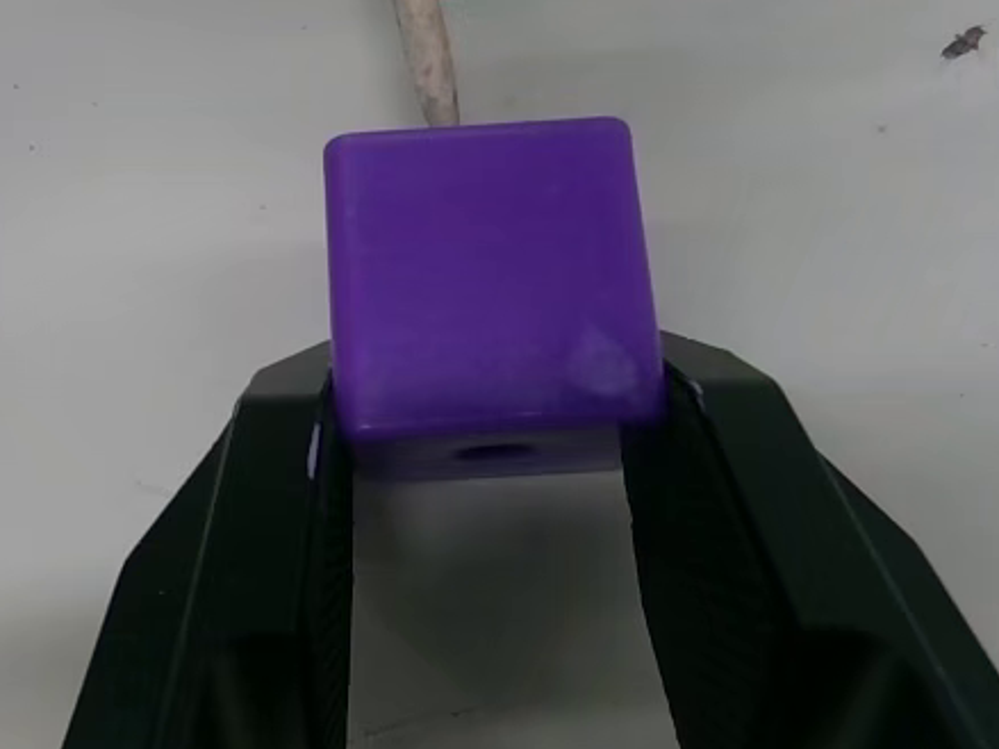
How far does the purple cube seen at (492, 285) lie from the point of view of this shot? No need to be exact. 8 cm
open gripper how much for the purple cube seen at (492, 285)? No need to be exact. 3 cm
